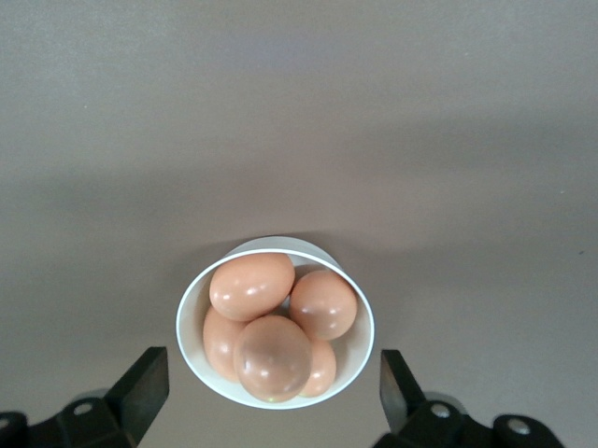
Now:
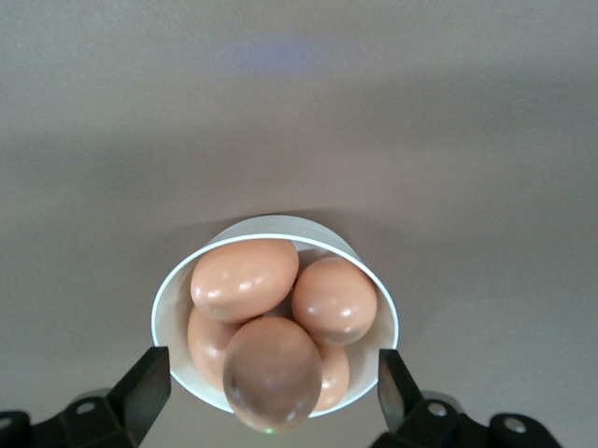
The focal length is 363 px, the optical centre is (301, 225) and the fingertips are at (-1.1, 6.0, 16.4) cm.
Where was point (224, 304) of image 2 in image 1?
[236, 305]
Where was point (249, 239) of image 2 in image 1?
[255, 253]
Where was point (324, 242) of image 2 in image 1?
[316, 256]
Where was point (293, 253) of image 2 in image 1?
[291, 266]
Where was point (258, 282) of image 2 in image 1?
[262, 287]
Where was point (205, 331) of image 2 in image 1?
[218, 329]
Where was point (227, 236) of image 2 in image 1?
[238, 251]
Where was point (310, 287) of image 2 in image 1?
[304, 293]
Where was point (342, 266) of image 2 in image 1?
[330, 276]
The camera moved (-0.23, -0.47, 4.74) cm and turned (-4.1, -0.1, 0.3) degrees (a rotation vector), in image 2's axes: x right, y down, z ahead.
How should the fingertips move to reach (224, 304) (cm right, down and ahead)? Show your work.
Same point in image 1: (236, 305)
Lens distortion: small
Without the rotation = (236, 305) rotated by (4.1, 0.1, -0.3) degrees = (238, 278)
Parallax in y = 278 - 304 = -26 px
Pixels from centre = 278 - 225 = 53 px
Depth = (focal length * move down - pixels from centre * move ahead) / parallax = (363 * (-0.47) - 53 * 4.74) / (-26) = (-170.61 - 251.22) / (-26) = -421.83 / (-26) = 16.2 cm
Right of the camera = (x - centre x) * depth / focal length = (224 - 301) * 16.2 / 363 = -3.4 cm
Down from the camera = (y - centre y) * depth / focal length = (304 - 225) * 16.2 / 363 = 3.5 cm
From the fingertips = (right, down, depth) - fingertips = (-3.4, 3.5, 16.2) - (-1.1, 6.0, 16.4) = (-2.3, -2.5, -0.2) cm
Would the fingertips close on that exact spot? no
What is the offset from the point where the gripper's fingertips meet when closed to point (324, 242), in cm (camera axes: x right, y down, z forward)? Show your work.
Same point in image 1: (316, 256)
Lens distortion: small
Without the rotation = (316, 256) rotated by (4.1, 0.1, -0.3) degrees = (317, 230)
Parallax in y = 230 - 242 = -12 px
Pixels from centre = 230 - 225 = 5 px
Depth = (focal length * move down - pixels from centre * move ahead) / parallax = (363 * (-0.47) - 5 * 4.74) / (-12) = (-170.61 - 23.7) / (-12) = -194.31 / (-12) = 16.2 cm
Right of the camera = (x - centre x) * depth / focal length = (324 - 301) * 16.2 / 363 = 1.0 cm
Down from the camera = (y - centre y) * depth / focal length = (242 - 225) * 16.2 / 363 = 0.8 cm
From the fingertips = (right, down, depth) - fingertips = (1.0, 0.8, 16.2) - (-1.1, 6.0, 16.4) = (2.1, -5.2, -0.2) cm
Would the fingertips close on that exact spot? no
